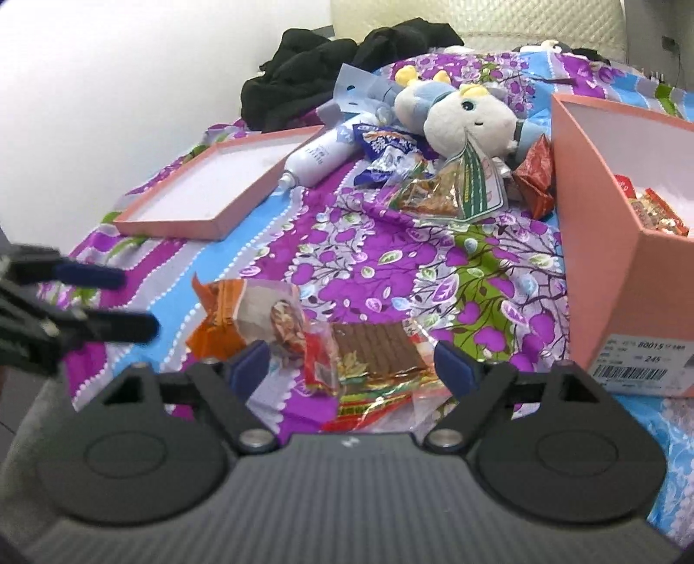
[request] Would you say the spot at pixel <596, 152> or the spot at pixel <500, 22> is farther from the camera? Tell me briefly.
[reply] The spot at pixel <500, 22> is farther.
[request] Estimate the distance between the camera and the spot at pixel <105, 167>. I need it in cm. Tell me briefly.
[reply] About 99.3 cm.
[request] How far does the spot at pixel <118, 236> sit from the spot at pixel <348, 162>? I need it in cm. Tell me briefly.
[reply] Straight line: 46.6 cm.
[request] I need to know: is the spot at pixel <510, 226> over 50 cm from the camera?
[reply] nope
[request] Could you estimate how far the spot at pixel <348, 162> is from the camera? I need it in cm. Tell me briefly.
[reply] 50.8 cm from the camera.
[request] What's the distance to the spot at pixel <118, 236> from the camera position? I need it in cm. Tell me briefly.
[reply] Depth: 50.7 cm.
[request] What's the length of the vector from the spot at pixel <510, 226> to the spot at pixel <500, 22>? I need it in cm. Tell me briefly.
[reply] About 183.2 cm.
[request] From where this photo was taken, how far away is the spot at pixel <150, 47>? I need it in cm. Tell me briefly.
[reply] It's 101.3 cm away.
